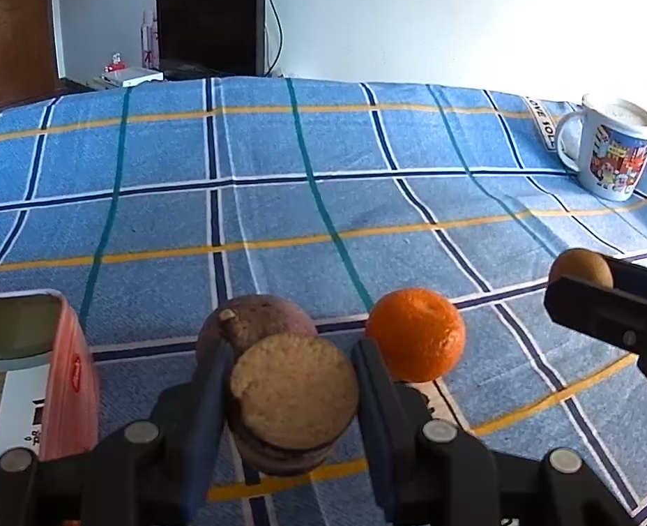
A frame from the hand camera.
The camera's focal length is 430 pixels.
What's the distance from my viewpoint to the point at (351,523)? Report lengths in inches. That's 5.3 in.
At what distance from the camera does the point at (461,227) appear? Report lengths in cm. Maybe 30.8 cm.
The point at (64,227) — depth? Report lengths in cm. Maybe 26.6 cm.
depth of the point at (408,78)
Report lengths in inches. Its depth is about 50.9 in.
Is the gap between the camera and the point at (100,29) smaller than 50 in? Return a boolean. False
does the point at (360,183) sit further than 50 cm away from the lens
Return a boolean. False
